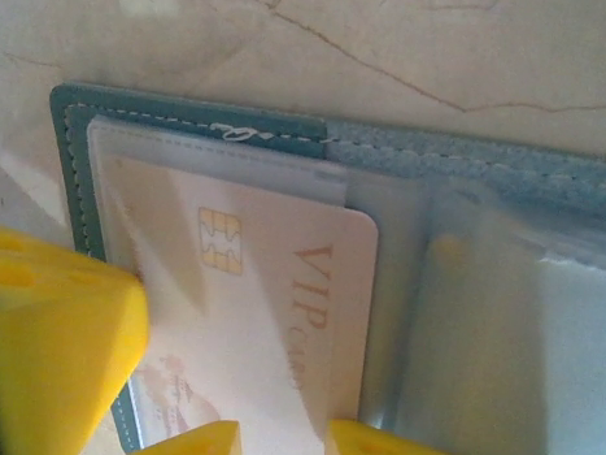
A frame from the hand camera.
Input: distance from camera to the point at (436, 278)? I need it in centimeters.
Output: 7.4
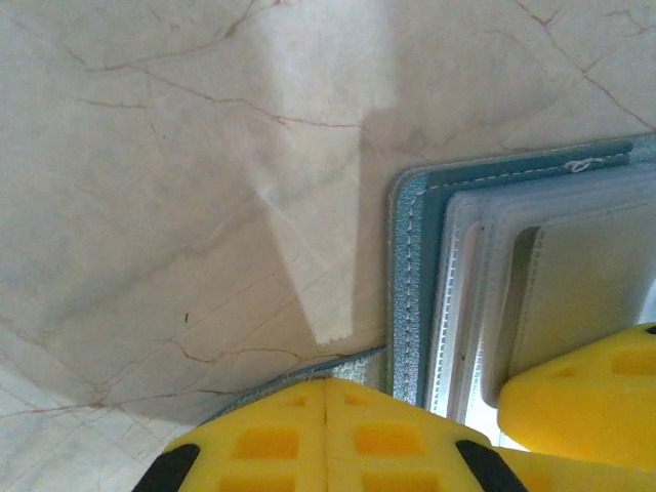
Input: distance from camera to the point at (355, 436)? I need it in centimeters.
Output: 6.7
